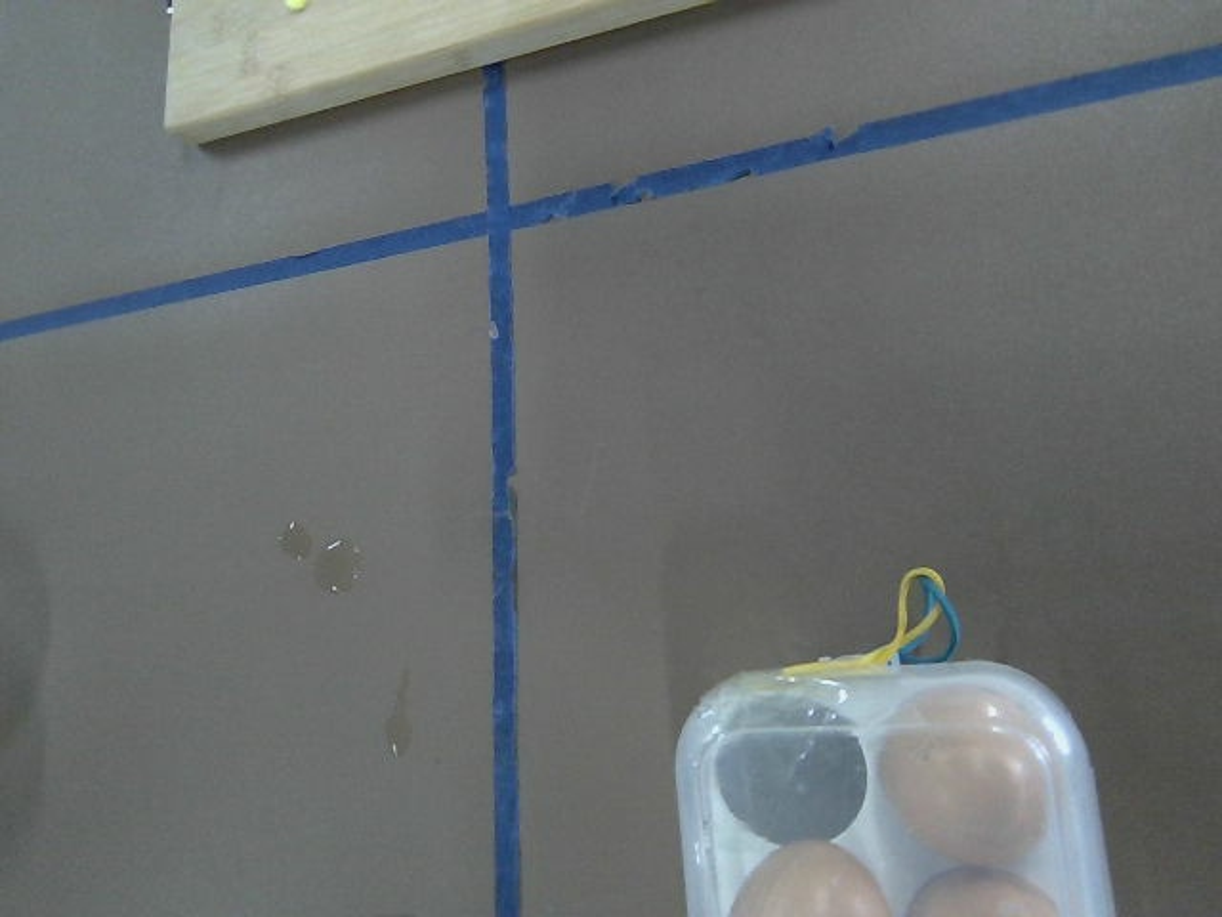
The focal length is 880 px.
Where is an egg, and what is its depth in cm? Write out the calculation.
Position in the image: (965, 774)
Edges: (881, 775), (1047, 775)
Span in pixels = 1047 - 881 = 166 px
Physical span: about 3.9 cm
Distance from the camera = focal length * physical span / span in pixels = 880 * 3.9 / 166 = 20.7 cm
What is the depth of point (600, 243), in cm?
32.9
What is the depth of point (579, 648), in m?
0.313
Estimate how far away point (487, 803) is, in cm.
31.9
